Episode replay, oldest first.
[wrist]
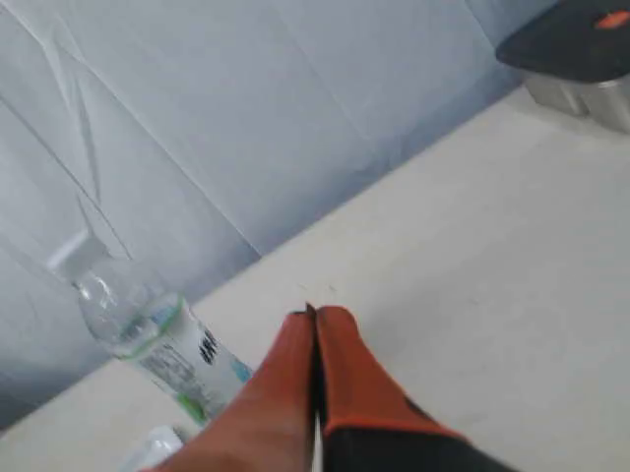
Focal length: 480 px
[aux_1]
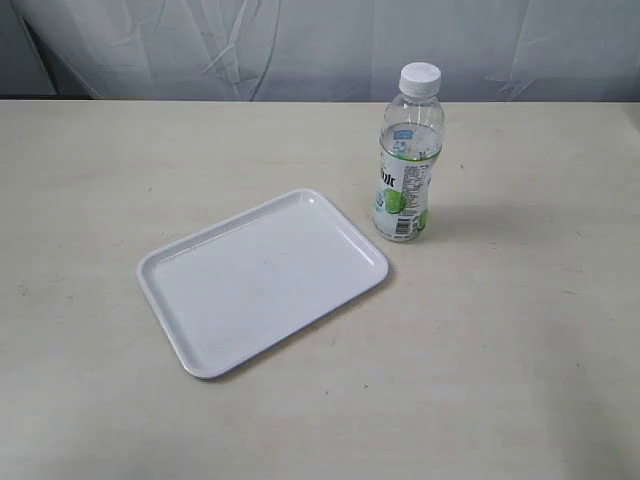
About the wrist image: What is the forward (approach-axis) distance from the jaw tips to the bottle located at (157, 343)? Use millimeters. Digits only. 221
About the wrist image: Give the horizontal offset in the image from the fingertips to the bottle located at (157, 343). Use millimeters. 120 to the left
